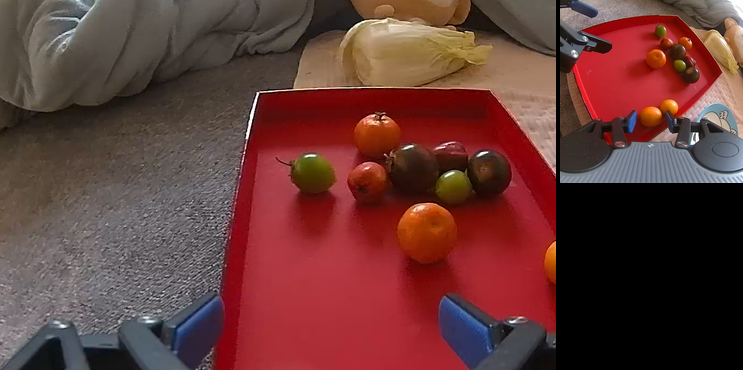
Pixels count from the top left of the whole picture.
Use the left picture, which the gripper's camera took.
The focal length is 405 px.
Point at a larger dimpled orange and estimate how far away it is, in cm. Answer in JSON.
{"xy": [427, 231], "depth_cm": 24.5}
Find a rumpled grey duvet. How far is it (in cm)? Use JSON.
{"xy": [136, 25], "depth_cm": 42.4}
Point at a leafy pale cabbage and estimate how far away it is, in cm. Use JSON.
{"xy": [407, 50], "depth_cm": 42.2}
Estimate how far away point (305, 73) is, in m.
0.500
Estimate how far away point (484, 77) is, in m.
0.471
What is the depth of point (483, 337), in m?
0.102
